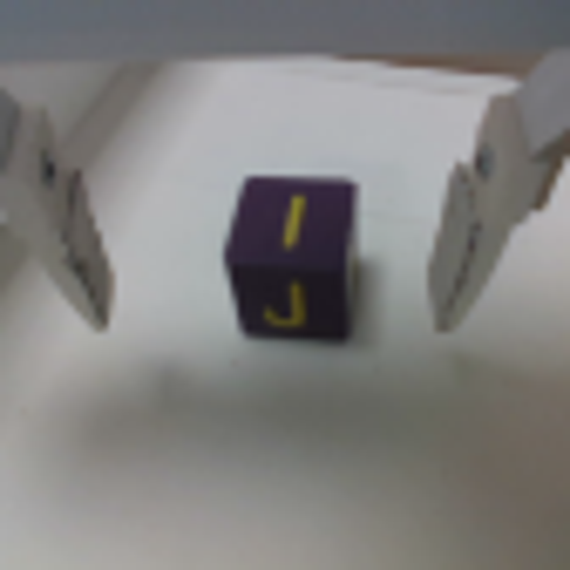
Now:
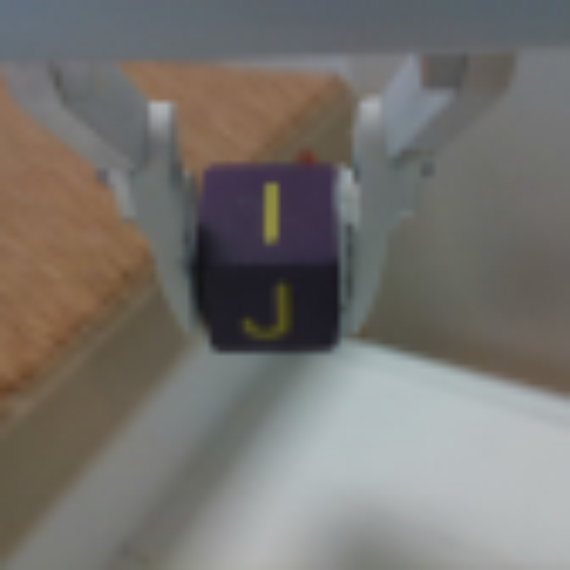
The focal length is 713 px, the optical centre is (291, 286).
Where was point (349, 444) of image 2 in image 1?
[222, 148]
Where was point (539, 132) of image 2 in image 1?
out of view
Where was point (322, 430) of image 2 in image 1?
[192, 139]
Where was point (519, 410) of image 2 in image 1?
[392, 95]
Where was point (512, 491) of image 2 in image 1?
[388, 168]
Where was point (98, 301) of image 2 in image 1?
out of view
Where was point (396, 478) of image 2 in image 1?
[273, 172]
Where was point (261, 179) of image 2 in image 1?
moved
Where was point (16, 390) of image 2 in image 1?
out of view
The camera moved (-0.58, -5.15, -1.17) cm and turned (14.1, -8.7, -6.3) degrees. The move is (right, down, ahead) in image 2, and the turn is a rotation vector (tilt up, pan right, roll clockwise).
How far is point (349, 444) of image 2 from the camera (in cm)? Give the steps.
Same point in image 1: (222, 148)
Lens distortion: small
Corrected for the turn = (222, 148) rotated by (-14.1, 8.7, 6.3) degrees = (337, 325)
Disparity in y = 325 - 444 = -119 px
Pixels from centre = 325 - 286 = 39 px
Depth = (focal length × move down - pixels from centre × move ahead) / disparity = (713 × (-5.15) - 39 × (-1.17)) / (-119) = (-3671.95 - (-45.63)) / (-119) = -3626.32 / (-119) = 30.5 cm
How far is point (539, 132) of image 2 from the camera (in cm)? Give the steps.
Same point in image 1: out of view, so can't triangulate
Depth by eye ≈ 33.9 cm
